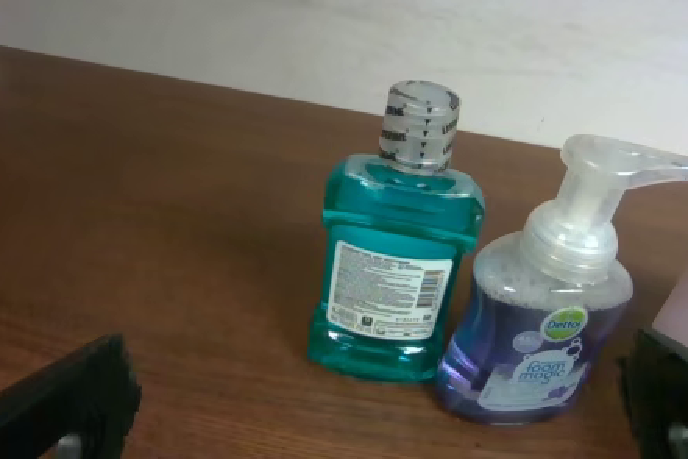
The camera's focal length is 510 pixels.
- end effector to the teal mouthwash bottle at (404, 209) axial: 133 millimeters.
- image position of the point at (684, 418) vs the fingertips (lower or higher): Lower.
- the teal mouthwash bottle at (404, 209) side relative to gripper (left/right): Right.
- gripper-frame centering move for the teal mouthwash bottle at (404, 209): 10 millimeters right and 44 millimeters down.
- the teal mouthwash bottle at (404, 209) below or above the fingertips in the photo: Above.
